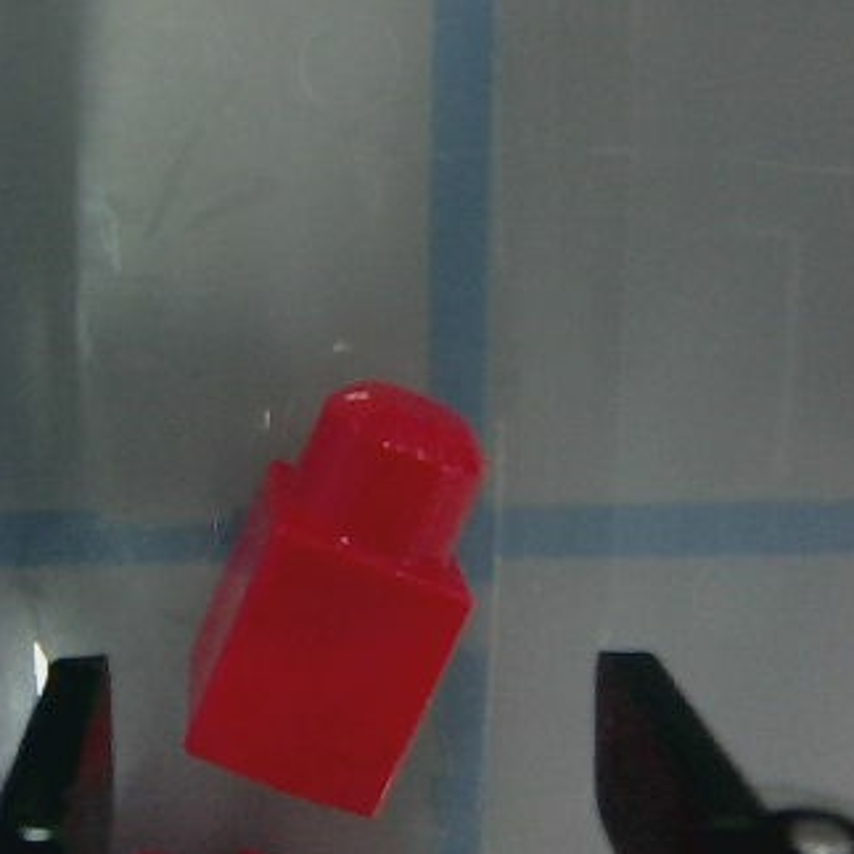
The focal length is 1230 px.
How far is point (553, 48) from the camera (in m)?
0.196
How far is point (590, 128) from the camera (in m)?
0.199
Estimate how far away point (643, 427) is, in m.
0.209
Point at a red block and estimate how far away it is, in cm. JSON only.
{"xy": [339, 612], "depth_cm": 17.4}
